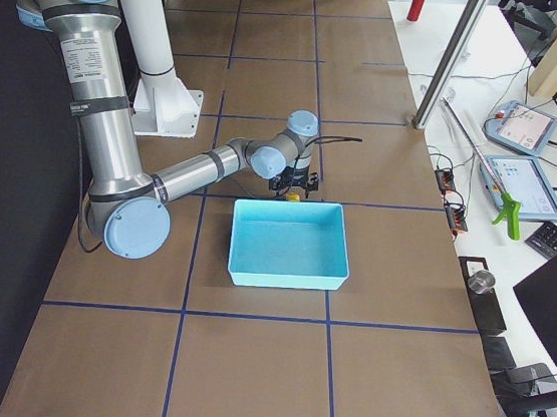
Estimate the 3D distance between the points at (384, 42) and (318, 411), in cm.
163.8
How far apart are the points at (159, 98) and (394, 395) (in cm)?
118.4
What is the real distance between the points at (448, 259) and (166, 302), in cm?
84.3
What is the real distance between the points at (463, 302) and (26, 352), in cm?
118.4
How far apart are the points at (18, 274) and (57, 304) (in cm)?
15.9
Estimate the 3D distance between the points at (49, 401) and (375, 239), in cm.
98.6
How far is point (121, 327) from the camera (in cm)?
99.9
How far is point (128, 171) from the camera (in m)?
0.649
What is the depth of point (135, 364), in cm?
94.4
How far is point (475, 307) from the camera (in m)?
1.058
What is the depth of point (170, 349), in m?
0.965
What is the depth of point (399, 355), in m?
0.958
